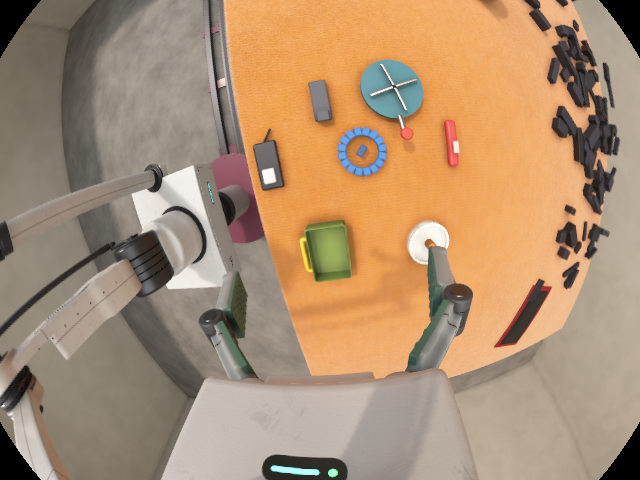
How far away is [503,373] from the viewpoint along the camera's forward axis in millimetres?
2040

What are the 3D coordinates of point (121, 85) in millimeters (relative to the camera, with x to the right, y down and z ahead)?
(-1620, -1261, 959)

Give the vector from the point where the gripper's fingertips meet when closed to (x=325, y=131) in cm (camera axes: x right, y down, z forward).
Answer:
(0.4, -27.7, 31.8)

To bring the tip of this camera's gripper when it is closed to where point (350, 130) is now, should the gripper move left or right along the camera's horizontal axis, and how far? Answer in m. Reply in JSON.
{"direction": "right", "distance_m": 0.060}

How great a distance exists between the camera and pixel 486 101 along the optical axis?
39.6 cm

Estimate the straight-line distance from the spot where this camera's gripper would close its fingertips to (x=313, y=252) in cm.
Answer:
43.8

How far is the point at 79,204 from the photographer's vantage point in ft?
0.854

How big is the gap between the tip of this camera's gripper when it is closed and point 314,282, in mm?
489

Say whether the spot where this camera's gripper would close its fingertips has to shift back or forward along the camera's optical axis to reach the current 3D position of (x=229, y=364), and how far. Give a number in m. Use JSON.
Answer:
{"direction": "back", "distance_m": 0.072}

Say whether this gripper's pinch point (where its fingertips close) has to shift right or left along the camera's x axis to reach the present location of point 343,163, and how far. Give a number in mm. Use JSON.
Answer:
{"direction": "right", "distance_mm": 45}

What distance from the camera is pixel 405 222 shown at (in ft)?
1.799

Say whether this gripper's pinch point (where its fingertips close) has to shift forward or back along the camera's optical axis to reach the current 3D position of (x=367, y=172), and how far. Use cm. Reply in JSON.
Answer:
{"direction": "forward", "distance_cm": 33.7}

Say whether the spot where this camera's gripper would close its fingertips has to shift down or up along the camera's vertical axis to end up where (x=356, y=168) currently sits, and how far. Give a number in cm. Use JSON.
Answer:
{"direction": "up", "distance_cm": 19.0}

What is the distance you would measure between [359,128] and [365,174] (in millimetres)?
109

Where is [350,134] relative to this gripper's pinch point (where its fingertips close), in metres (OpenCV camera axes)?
(0.060, -0.264, 0.305)

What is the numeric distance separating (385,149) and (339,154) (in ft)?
0.355

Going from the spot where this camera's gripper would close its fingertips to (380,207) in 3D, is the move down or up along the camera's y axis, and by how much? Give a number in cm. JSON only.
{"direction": "up", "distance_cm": 10.6}

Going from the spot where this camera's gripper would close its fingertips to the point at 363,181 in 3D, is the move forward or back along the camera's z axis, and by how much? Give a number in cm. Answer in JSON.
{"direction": "forward", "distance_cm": 35.9}

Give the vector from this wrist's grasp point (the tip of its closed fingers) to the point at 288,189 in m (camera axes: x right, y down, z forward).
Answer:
(-0.087, -0.149, 0.378)

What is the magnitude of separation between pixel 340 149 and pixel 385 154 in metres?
0.105
